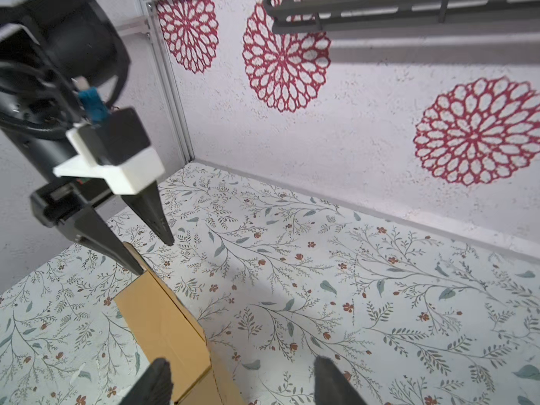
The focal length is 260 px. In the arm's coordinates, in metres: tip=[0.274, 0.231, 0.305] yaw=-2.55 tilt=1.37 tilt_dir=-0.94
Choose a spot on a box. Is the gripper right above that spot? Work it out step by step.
Box: at (163, 320)
Going straight down, the gripper lands: below the picture
Gap right in the picture ~ -0.110 m
Gap up in the picture ~ 0.115 m
Picture right, in the arm's axes = (cos(yaw), sin(yaw)) = (cos(-2.55), sin(-2.55)) = (-0.830, -0.558)
Picture up, in the arm's axes = (-sin(yaw), cos(yaw)) = (0.558, -0.830)
Move = gap right * picture right + gap up * picture up = -0.110 * (-0.830, -0.558) + 0.115 * (0.558, -0.830) = (0.155, -0.034) m
Goal = tip + move = (0.274, 0.231) + (0.155, -0.034) = (0.429, 0.197) m
Length of the move = sqrt(0.155**2 + (-0.034)**2) = 0.159 m
Lined up (within 0.02 m)? 0.159 >= 0.02, so no
